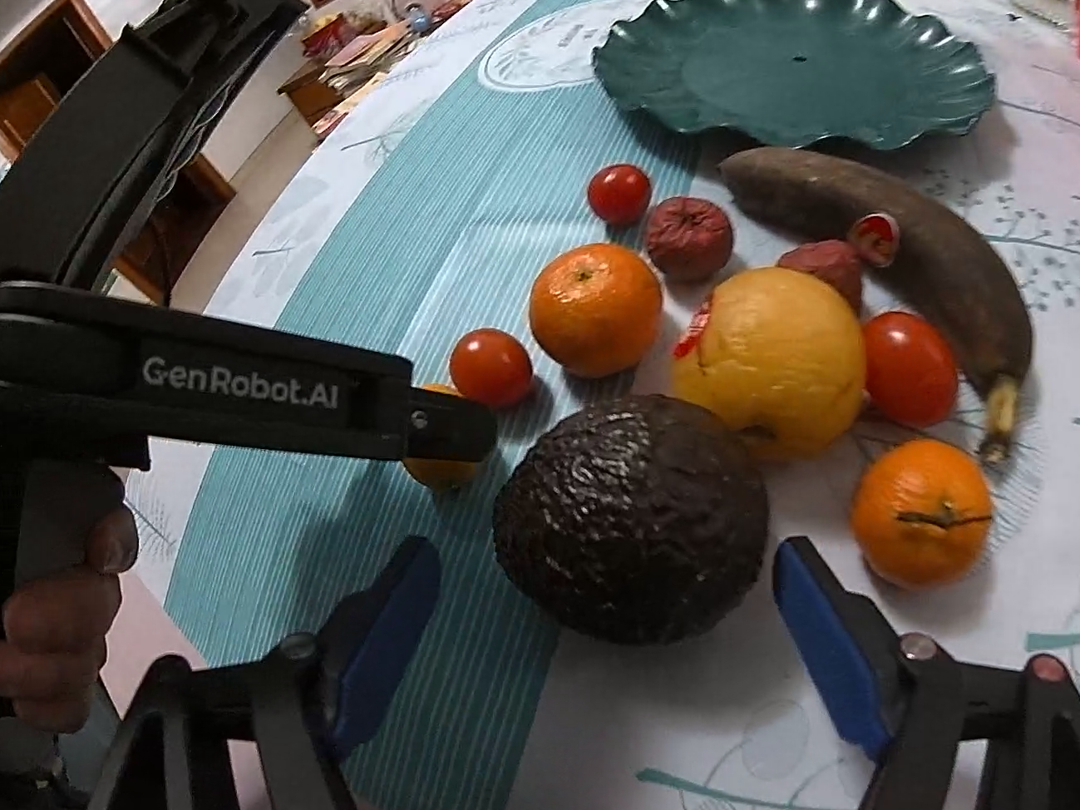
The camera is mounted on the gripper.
Does a 10 cm opening suffice to grasp the dark avocado across its width?

Yes

How far from the camera would you say the browned banana is?

Roughly 13.4 cm

Give the depth of the dark avocado relative to the camera.

Roughly 9.7 cm

